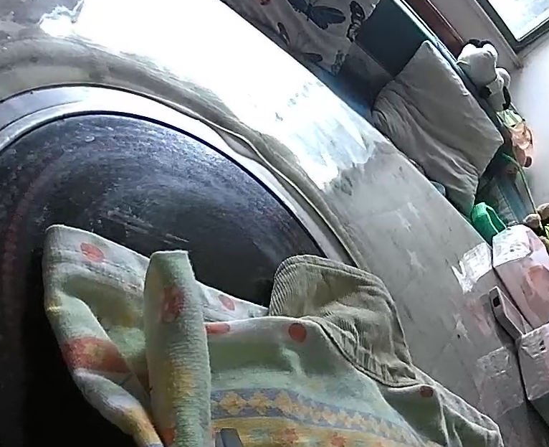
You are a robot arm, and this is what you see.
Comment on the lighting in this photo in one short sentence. Bright light leaves strong, washed-out glare on the pale surface near the top.
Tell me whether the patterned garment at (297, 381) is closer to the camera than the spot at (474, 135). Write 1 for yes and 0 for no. 1
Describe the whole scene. A pale green patterned garment with a tan corduroy collar lies partly over a dark round surface with a metallic rim, set in a light-coloured tabletop. In the background are a light grey cushion, some stuffed toys and a window in the top right corner. The view is tilted, and pink and white boxes or packages sit at the right edge.
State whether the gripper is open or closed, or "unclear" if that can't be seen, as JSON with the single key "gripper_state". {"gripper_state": "unclear"}
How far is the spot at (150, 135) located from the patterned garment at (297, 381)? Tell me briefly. Close to 140 mm.
